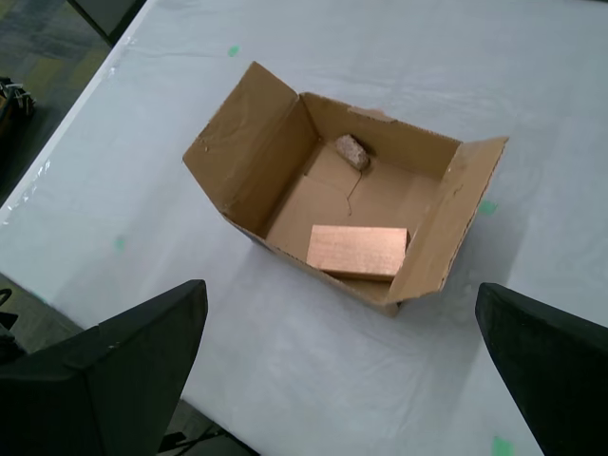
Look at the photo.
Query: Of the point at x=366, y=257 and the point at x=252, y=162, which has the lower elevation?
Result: the point at x=366, y=257
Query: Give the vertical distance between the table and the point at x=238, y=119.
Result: around 15.4 centimetres
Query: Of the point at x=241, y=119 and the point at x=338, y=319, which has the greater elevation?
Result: the point at x=241, y=119
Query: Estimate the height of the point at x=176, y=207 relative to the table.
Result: around 0.0 centimetres
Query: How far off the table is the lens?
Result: around 48.2 centimetres
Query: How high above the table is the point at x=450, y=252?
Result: around 16.2 centimetres
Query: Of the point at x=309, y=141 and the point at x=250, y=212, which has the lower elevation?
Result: the point at x=309, y=141
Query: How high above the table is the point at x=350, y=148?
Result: around 3.9 centimetres
